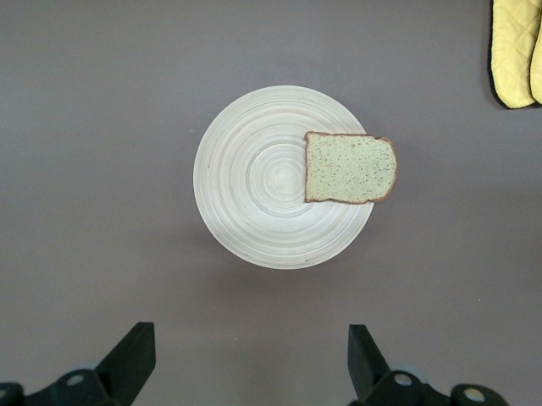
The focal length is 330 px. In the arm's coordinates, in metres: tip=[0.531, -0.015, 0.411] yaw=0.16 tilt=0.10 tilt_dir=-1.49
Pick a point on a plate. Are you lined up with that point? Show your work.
Plate: at (249, 165)
Going straight down, the gripper lands at: (269, 199)
Error right in the image ≈ -0.033 m
Error up in the image ≈ 0.059 m
Image right, in the arm's axes = (cos(yaw), sin(yaw)) = (cos(0.16), sin(0.16)) = (0.987, 0.159)
Image up, in the arm's axes = (-sin(yaw), cos(yaw)) = (-0.159, 0.987)
Move = error right × image right + error up × image up = -0.033 × (0.987, 0.159) + 0.059 × (-0.159, 0.987) = (-0.042, 0.053) m
New position = tip + move = (0.531, -0.015) + (-0.042, 0.053) = (0.489, 0.038) m
Distance to move = √((-0.042)² + 0.053²) = 0.068 m
Lined up (within 0.02 m)? 0.068 ≥ 0.02, so no
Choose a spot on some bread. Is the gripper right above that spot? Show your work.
Bread: at (351, 167)
Going straight down, the gripper lands at: (269, 199)
Error right in the image ≈ 0.130 m
Error up in the image ≈ 0.056 m
Image right, in the arm's axes = (cos(yaw), sin(yaw)) = (cos(0.16), sin(0.16)) = (0.987, 0.159)
Image up, in the arm's axes = (-sin(yaw), cos(yaw)) = (-0.159, 0.987)
Move = error right × image right + error up × image up = 0.130 × (0.987, 0.159) + 0.056 × (-0.159, 0.987) = (0.119, 0.076) m
New position = tip + move = (0.531, -0.015) + (0.119, 0.076) = (0.650, 0.061) m
Distance to move = √(0.119² + 0.076²) = 0.141 m
Lined up (within 0.02 m)? 0.141 ≥ 0.02, so no
